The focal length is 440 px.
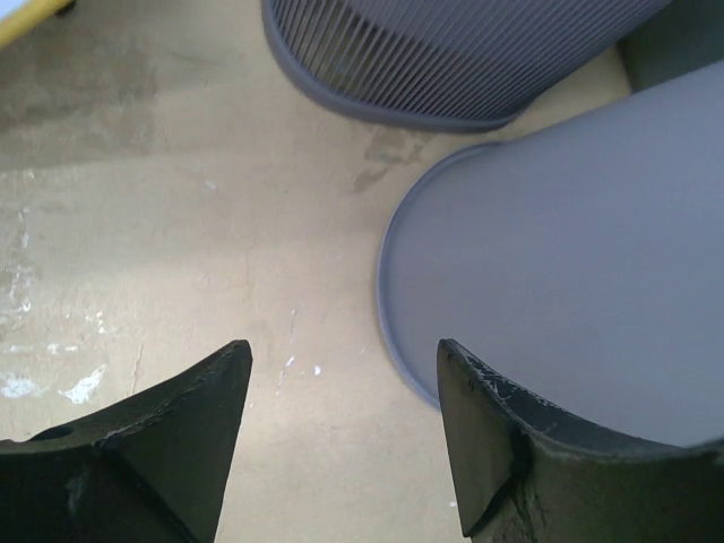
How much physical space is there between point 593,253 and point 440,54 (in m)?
0.155

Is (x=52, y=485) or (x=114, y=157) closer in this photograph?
(x=52, y=485)

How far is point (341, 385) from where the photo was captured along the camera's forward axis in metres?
0.340

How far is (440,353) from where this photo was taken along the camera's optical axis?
0.459 ft

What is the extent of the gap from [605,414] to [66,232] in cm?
32.9

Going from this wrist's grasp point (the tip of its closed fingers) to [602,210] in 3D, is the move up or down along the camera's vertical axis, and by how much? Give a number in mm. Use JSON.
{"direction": "up", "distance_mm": 51}

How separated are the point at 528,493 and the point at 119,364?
0.299 metres

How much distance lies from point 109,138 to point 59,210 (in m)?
0.058

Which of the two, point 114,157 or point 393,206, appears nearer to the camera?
point 114,157

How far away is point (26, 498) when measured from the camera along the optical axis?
0.165ft

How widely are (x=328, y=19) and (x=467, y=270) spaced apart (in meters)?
0.168

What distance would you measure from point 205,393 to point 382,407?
26.2cm

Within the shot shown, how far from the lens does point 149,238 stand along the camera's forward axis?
30.2 centimetres

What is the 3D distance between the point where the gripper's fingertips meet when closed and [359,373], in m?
0.203

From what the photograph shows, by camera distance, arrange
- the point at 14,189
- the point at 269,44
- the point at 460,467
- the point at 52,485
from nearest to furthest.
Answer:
the point at 52,485
the point at 460,467
the point at 14,189
the point at 269,44

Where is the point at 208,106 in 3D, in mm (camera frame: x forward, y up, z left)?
(315, 121, 115)

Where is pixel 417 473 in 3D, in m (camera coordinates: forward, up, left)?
(0.358, -0.162, -0.041)

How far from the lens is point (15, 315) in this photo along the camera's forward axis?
0.914 ft

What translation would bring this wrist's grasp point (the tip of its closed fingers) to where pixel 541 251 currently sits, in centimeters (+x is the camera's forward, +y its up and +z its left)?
(5.6, 3.6, -8.9)

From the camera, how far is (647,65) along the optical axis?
0.404 metres

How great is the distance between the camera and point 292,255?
331mm

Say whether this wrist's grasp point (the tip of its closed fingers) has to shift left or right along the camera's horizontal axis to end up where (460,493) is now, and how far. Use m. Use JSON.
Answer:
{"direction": "right", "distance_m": 0.032}

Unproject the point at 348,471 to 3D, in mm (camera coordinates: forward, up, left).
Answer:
(341, -152, 15)

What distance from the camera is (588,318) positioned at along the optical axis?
0.606 ft

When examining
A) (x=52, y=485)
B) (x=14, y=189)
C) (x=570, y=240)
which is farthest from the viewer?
(x=14, y=189)

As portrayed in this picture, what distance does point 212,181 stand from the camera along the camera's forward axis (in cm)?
31.5

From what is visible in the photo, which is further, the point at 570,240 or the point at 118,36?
the point at 118,36
